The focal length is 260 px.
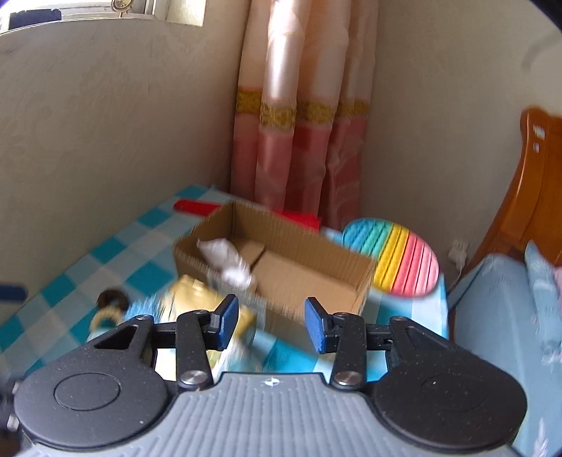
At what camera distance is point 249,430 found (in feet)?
0.134

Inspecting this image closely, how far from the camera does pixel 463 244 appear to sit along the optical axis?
3.164ft

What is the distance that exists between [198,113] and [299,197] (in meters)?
0.325

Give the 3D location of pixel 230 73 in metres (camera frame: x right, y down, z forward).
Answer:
(-0.095, -0.392, 0.516)

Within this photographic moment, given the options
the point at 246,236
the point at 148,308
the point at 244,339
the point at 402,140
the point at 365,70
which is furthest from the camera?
the point at 402,140

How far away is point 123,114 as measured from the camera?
12.95 inches

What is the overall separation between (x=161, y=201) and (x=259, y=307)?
34.9 cm

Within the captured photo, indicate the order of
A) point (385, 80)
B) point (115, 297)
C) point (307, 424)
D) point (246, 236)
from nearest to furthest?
1. point (307, 424)
2. point (115, 297)
3. point (246, 236)
4. point (385, 80)

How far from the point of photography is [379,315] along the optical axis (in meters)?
0.337

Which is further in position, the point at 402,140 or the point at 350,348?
the point at 402,140

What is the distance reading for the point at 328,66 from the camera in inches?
18.20

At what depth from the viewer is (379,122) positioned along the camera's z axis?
905 millimetres

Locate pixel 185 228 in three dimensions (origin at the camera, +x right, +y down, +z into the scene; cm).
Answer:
(-15.0, -2.3, 44.4)

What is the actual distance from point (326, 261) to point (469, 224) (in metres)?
0.974

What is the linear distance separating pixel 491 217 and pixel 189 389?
1.263 m

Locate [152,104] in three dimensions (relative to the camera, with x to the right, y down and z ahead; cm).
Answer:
(-20.4, -23.5, 37.3)

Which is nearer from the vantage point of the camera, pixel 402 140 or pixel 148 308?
pixel 148 308

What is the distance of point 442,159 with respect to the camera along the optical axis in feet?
2.799

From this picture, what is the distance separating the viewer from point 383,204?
106.8cm

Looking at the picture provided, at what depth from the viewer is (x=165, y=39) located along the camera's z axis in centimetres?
31.9

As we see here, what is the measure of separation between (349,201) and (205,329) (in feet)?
3.318

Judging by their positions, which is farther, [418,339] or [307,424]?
[418,339]

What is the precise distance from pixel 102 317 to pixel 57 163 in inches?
8.48
